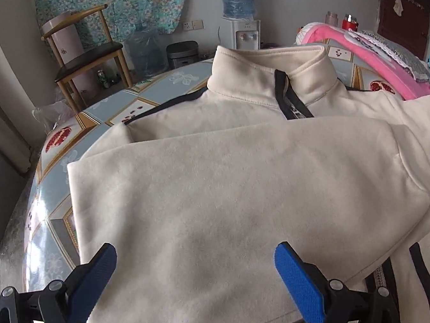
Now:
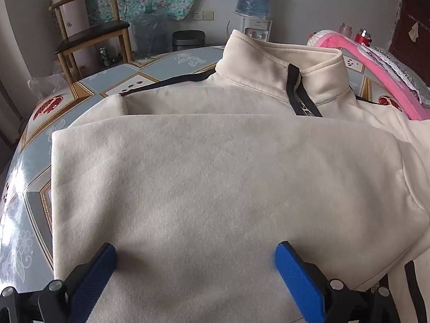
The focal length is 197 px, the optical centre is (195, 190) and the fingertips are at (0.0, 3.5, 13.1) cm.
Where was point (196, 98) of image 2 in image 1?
[192, 117]
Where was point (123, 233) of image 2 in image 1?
[140, 246]
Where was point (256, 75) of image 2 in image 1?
[245, 87]
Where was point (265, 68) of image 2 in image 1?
[253, 78]
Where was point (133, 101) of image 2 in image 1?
[136, 128]
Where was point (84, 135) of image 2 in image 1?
[97, 165]
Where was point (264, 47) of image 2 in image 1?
[249, 57]
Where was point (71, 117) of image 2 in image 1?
[82, 148]
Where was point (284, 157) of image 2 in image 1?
[277, 162]
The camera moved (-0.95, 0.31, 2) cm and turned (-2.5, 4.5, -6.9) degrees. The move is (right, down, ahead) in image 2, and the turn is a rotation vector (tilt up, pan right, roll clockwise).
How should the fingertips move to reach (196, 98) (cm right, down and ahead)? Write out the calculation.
Match in image 1: (192, 117)
Lens distortion: too large to triangulate
Depth ≈ 18.4 cm
Right of the camera ≈ 0.1 cm
Down from the camera ≈ -9.3 cm
Offset = (right, down, depth) - fingertips = (0.1, -9.3, 18.4) - (0.0, 3.5, 13.1) = (0.1, -12.8, 5.3) cm
Would closing now pinch that exact spot? no
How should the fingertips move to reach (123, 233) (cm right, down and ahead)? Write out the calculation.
Match in image 1: (140, 246)
Lens distortion: small
Without the rotation = (140, 246) rotated by (2.5, -4.5, 6.9) degrees = (118, 230)
Parallax in x = 118 - 123 = -5 px, too small to triangulate
Depth ≈ 11.5 cm
Right of the camera ≈ -4.5 cm
Down from the camera ≈ 2.7 cm
Offset = (right, down, depth) - fingertips = (-4.5, 2.7, 11.5) - (0.0, 3.5, 13.1) = (-4.5, -0.8, -1.6) cm
Would closing now pinch that exact spot? maybe
